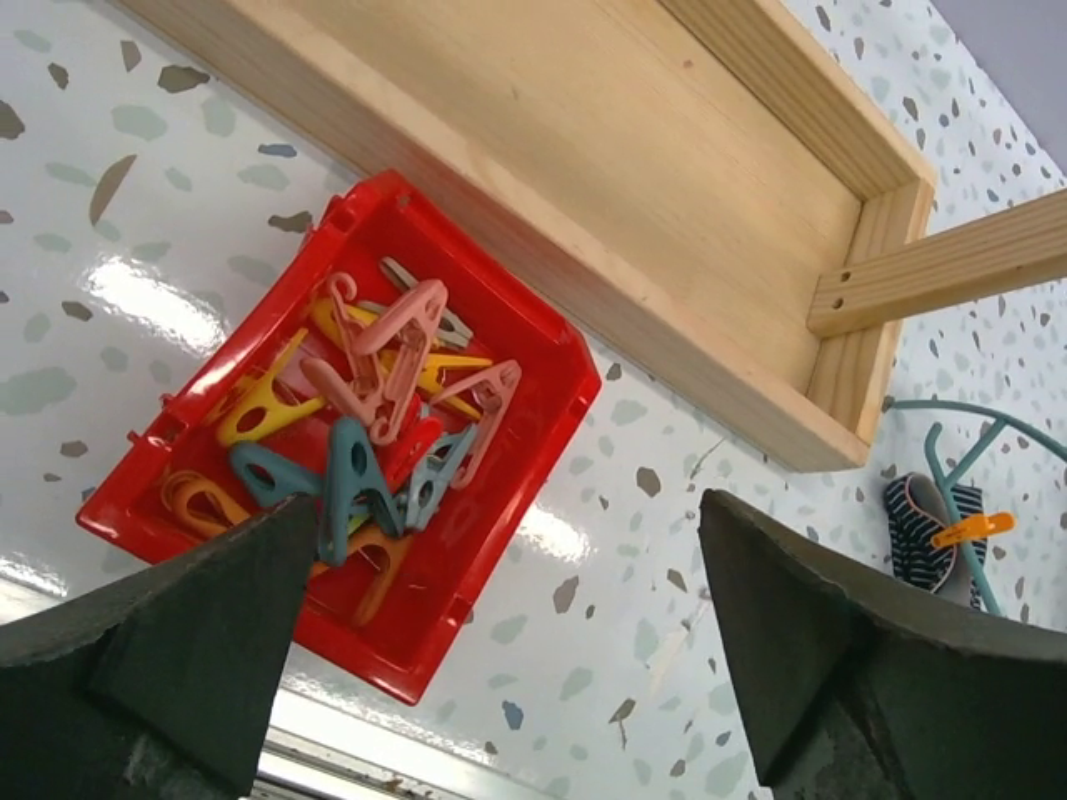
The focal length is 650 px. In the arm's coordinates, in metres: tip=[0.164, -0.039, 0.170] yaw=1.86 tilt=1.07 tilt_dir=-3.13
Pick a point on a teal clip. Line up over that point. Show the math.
Teal clip: pixel (430, 475)
Going straight down, the gripper lands at: (368, 510)
Offset right in the image: about 0.024 m
Offset up in the image: about 0.016 m
Image right, in the arm's axes = (cos(yaw), sin(yaw)) = (cos(1.86), sin(1.86)) = (-0.285, 0.958)
Image up, in the arm's axes = (-sin(yaw), cos(yaw)) = (-0.958, -0.285)
Move = offset right * image right + offset up * image up = 0.024 * (-0.285, 0.958) + 0.016 * (-0.958, -0.285) = (-0.022, 0.018) m
Target = tip + move = (0.164, -0.039) + (-0.022, 0.018) = (0.142, -0.021) m
Length of the move = sqrt((-0.022)^2 + 0.018^2) = 0.028 m
Lined up before moving (within 0.02 m)? 0.028 >= 0.02, so no
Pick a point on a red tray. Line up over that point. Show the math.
Red tray: pixel (520, 462)
Going straight down, the gripper lands at: (368, 510)
Offset right in the image: about 0.048 m
Offset up in the image: about 0.019 m
Image right, in the arm's axes = (cos(yaw), sin(yaw)) = (cos(1.86), sin(1.86)) = (-0.285, 0.958)
Image up, in the arm's axes = (-sin(yaw), cos(yaw)) = (-0.958, -0.285)
Move = offset right * image right + offset up * image up = 0.048 * (-0.285, 0.958) + 0.019 * (-0.958, -0.285) = (-0.032, 0.041) m
Target = tip + move = (0.164, -0.039) + (-0.032, 0.041) = (0.132, 0.002) m
Length of the move = sqrt((-0.032)^2 + 0.041^2) = 0.052 m
Lined up before moving (within 0.02 m)? 0.052 >= 0.02, so no
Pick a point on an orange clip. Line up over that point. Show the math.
Orange clip: pixel (979, 525)
Going straight down, the gripper lands at: (368, 510)
Offset right in the image: about 0.379 m
Offset up in the image: about -0.009 m
Image right, in the arm's axes = (cos(yaw), sin(yaw)) = (cos(1.86), sin(1.86)) = (-0.285, 0.958)
Image up, in the arm's axes = (-sin(yaw), cos(yaw)) = (-0.958, -0.285)
Move = offset right * image right + offset up * image up = 0.379 * (-0.285, 0.958) + (-0.009) * (-0.958, -0.285) = (-0.099, 0.366) m
Target = tip + move = (0.164, -0.039) + (-0.099, 0.366) = (0.065, 0.327) m
Length of the move = sqrt((-0.099)^2 + 0.366^2) = 0.379 m
Lined up before moving (within 0.02 m)? 0.379 >= 0.02, so no
